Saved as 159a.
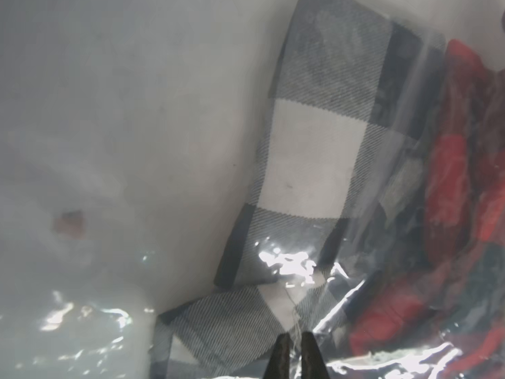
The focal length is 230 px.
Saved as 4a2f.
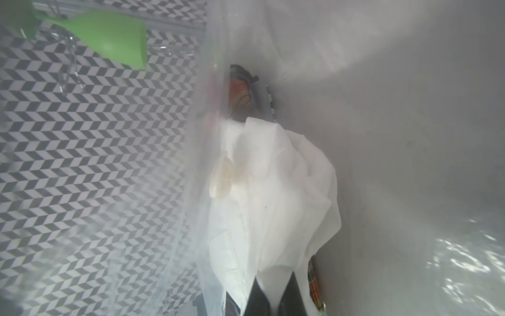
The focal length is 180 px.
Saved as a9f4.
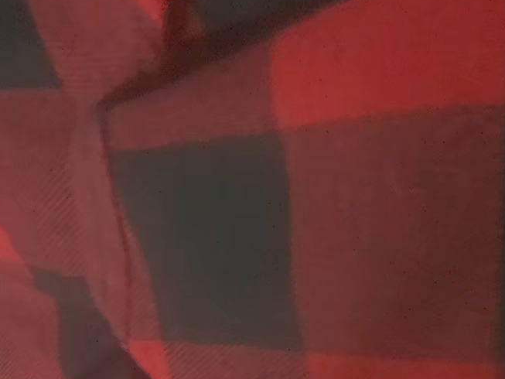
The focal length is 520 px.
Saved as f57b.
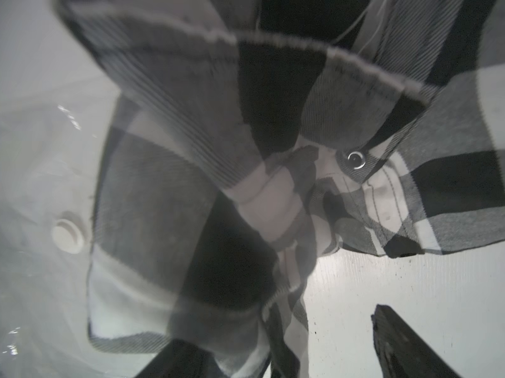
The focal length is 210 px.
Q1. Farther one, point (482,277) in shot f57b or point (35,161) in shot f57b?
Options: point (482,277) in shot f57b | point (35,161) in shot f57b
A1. point (35,161) in shot f57b

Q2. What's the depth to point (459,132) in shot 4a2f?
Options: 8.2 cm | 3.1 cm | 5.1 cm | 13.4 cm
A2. 8.2 cm

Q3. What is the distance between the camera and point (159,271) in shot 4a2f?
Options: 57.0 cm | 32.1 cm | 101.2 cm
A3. 57.0 cm

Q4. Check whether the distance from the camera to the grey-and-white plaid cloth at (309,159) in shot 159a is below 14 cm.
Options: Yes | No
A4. Yes

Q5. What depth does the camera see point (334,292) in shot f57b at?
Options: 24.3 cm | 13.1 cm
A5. 24.3 cm

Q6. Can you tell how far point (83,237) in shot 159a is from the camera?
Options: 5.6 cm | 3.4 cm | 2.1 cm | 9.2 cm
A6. 9.2 cm

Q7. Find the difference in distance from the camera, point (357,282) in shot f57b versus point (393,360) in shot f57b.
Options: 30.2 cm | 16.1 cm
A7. 16.1 cm

